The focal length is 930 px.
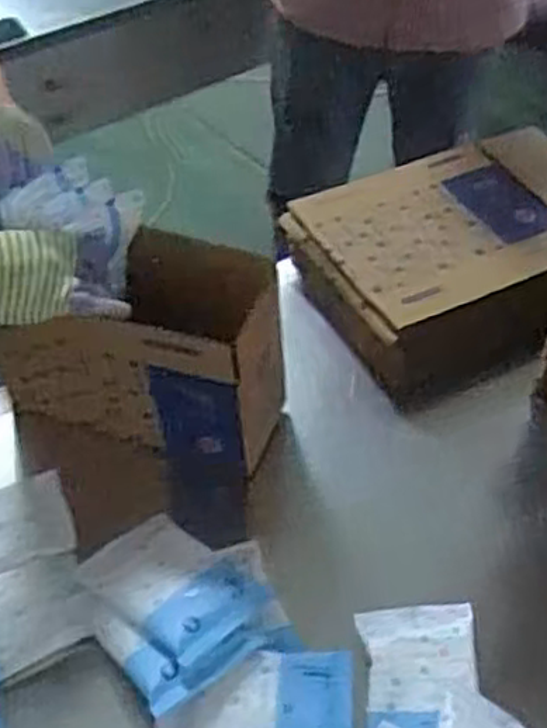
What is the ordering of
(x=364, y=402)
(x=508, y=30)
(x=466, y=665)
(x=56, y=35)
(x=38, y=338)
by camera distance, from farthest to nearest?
(x=508, y=30), (x=56, y=35), (x=364, y=402), (x=38, y=338), (x=466, y=665)

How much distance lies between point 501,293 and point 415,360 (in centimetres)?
10.2

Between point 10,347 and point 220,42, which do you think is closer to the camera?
point 10,347

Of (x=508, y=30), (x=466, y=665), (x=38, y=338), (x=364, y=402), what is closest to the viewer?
(x=466, y=665)

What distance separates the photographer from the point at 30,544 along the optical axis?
751 millimetres

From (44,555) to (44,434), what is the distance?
0.17 m

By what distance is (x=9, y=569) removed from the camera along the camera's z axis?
73.9cm

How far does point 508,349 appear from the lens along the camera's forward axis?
861mm

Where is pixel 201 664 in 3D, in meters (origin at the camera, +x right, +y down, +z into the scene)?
(-0.049, 0.209, 0.658)

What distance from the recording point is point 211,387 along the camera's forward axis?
0.74 meters

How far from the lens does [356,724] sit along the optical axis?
0.65m

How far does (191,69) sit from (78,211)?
0.69m

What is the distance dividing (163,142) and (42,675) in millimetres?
1385

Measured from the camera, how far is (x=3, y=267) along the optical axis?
2.248 feet

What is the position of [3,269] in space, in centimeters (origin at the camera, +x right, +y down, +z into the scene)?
(-19.6, -7.0, 68.5)

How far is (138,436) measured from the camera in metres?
0.84

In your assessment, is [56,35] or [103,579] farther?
[56,35]

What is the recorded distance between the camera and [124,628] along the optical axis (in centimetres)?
68.2

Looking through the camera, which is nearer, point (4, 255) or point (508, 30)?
point (4, 255)

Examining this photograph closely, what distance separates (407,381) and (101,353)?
0.30 metres

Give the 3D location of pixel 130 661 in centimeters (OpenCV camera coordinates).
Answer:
(-10.1, 21.0, 67.0)

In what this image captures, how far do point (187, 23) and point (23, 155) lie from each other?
0.67 meters

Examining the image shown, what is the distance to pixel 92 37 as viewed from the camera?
1.23 meters
